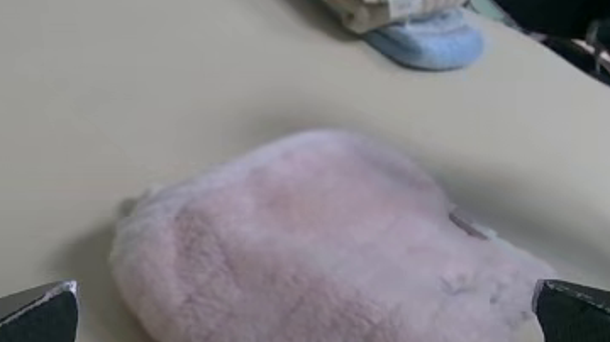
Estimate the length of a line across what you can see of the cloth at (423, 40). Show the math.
Actual size ≈ 4.2 cm
Opposite edges: (418, 19), (431, 69)
Apparent size = sqrt((431 - 418)^2 + (69 - 19)^2) = 52 px
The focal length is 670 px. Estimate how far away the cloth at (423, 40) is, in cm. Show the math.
Depth = focal length * actual size / apparent size = 670 * 4.2 / 52 = 54.1 cm
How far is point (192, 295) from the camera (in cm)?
20.0
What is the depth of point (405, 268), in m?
0.228
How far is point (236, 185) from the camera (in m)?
0.231
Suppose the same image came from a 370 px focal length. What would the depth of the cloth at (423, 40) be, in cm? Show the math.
Depth = focal length * actual size / apparent size = 370 * 4.2 / 52 = 29.9 cm
